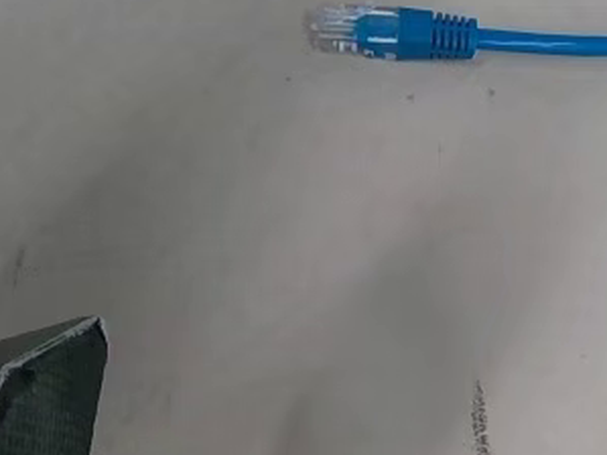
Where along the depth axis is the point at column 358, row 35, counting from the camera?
8 in
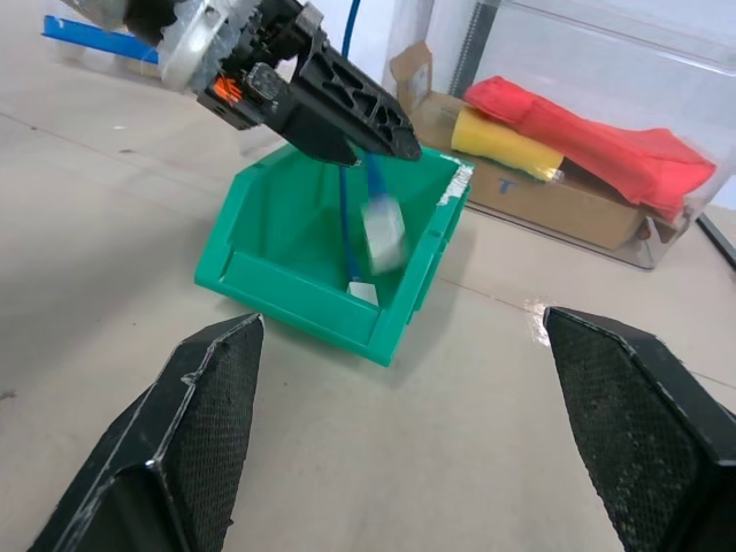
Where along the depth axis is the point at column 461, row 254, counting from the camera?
15 in
